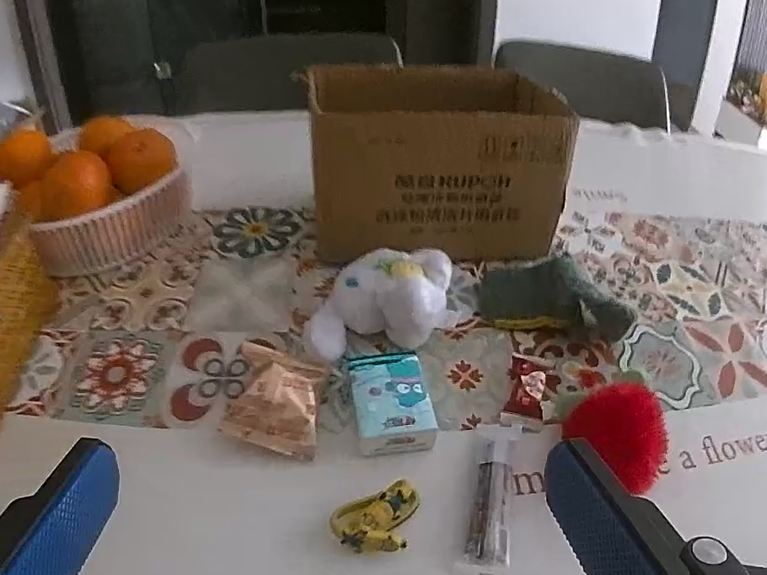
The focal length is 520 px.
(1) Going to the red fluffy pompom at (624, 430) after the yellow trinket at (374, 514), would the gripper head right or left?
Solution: Right.
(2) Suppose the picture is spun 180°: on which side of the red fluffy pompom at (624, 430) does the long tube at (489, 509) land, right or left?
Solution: Right.
